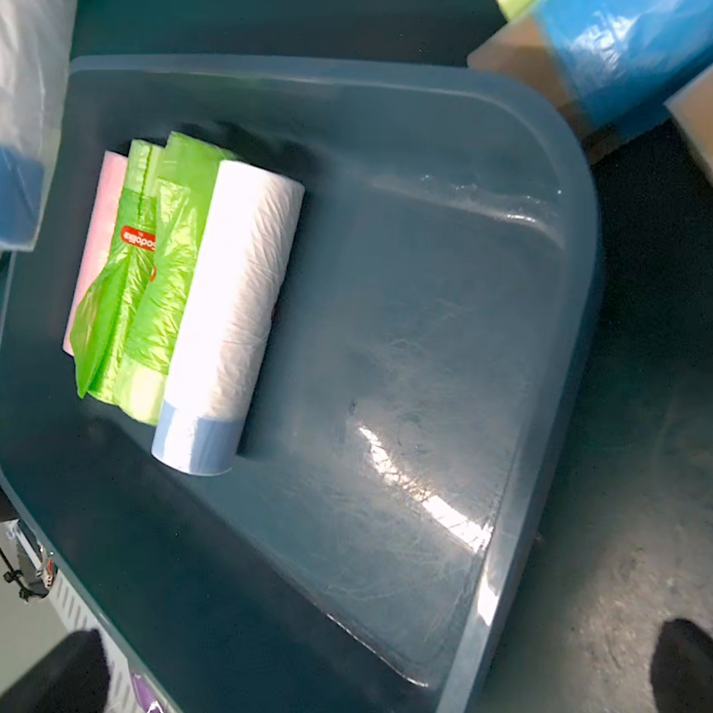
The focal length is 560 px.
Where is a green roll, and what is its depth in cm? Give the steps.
Pixel: (187, 166)
Opposite edges: (123, 409), (200, 141)
Apparent span = √((200 - 123)² + (409 - 141)²) = 279 px
Physical span ≈ 14.4 cm
Depth = focal length · physical span / apparent span = 560 · 14.4 / 279 = 28.9 cm
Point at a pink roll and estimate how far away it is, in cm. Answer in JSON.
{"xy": [111, 183], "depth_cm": 34.9}
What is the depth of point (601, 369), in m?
0.206
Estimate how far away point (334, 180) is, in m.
0.286
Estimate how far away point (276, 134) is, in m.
0.296
